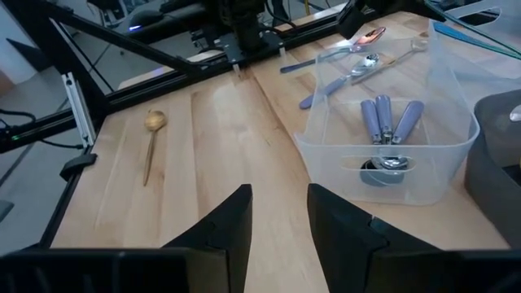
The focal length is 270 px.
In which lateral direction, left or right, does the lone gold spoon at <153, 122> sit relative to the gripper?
Left, no doubt.

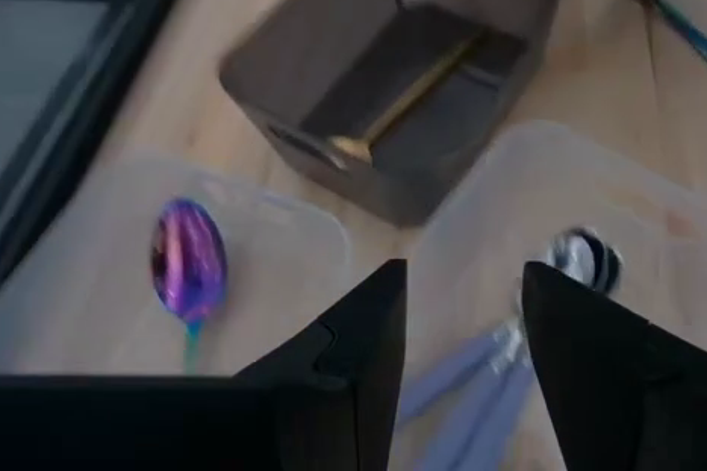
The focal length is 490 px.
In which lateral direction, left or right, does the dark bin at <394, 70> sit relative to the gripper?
Left, no doubt.

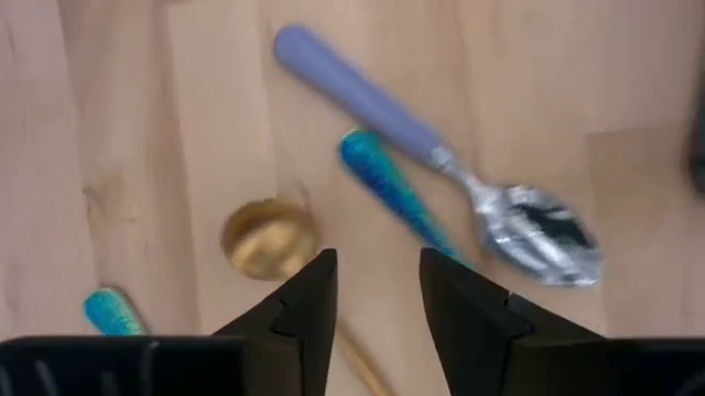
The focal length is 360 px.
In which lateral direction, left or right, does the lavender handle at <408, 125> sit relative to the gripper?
Right, no doubt.

